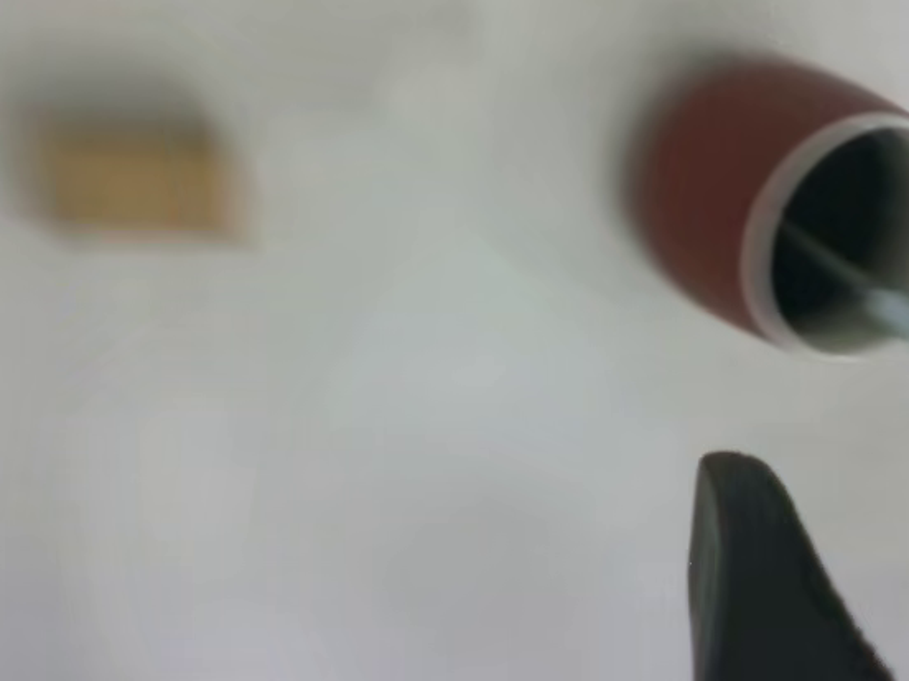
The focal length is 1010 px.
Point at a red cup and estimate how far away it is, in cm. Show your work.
Location: (768, 142)
Endpoints: (741, 326), (860, 87)
Size in pixels = √((860 − 741)² + (326 − 87)²) = 267 px
Real size ≈ 8.8 cm
Distance from the camera = focal length × real size / size in pixels = 1010 × 8.8 / 267 = 33.3 cm
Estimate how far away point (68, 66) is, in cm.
31.1
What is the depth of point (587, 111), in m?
0.370
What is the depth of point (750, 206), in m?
0.315
